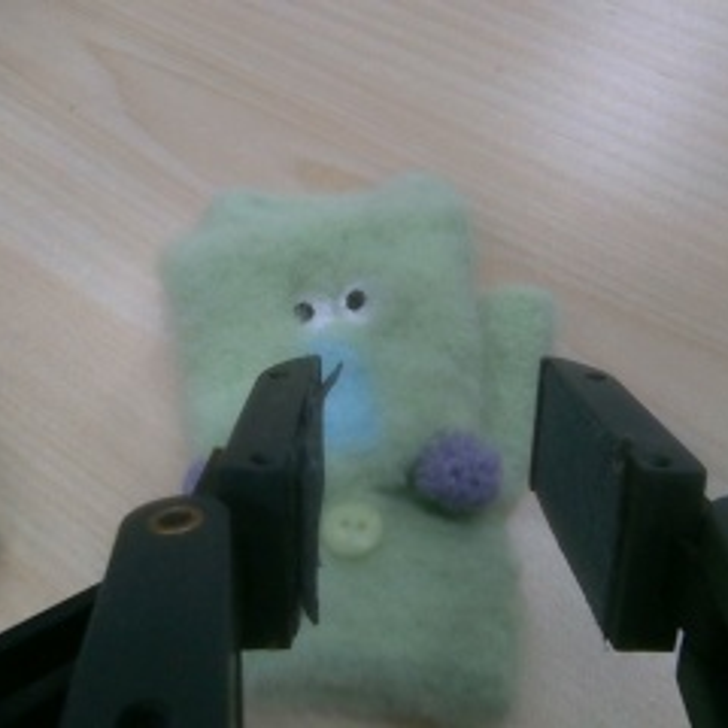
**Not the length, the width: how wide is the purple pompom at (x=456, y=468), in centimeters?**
1.6

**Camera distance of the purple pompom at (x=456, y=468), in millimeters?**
122

